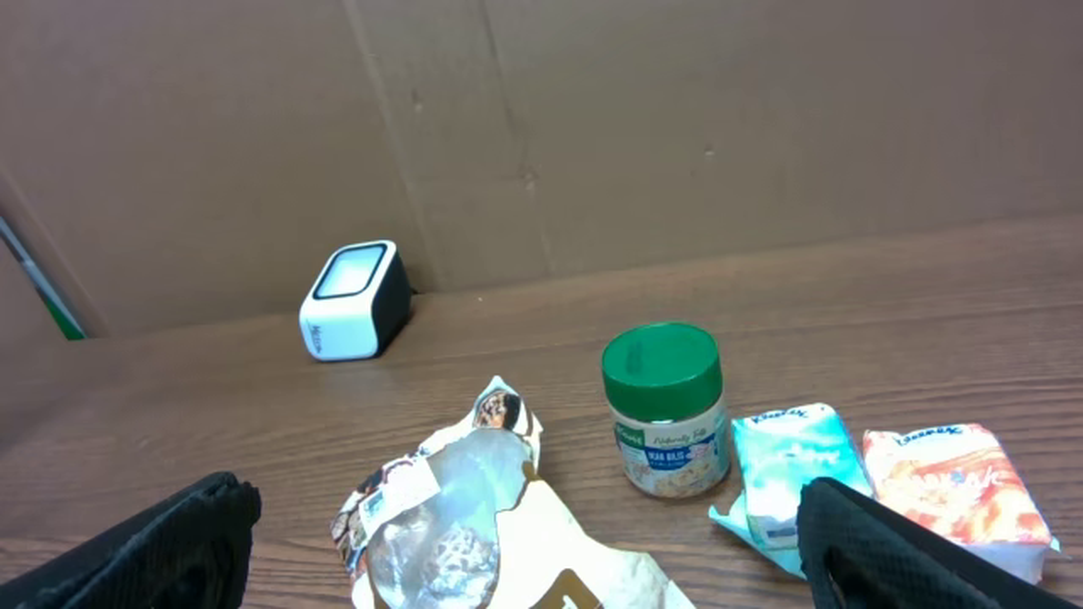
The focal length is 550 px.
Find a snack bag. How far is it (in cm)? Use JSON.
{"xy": [941, 472], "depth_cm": 23.3}
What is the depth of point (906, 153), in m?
0.522
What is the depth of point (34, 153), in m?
0.756
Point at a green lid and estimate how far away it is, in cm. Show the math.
Position in the image: (660, 361)
Edge pixels: (605, 380), (719, 364)
Apparent size = sqrt((719 - 605)^2 + (380 - 364)^2) = 115 px
Actual size ≈ 6.1 cm
Depth = focal length * actual size / apparent size = 550 * 6.1 / 115 = 29.2 cm
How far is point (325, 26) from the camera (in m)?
0.580
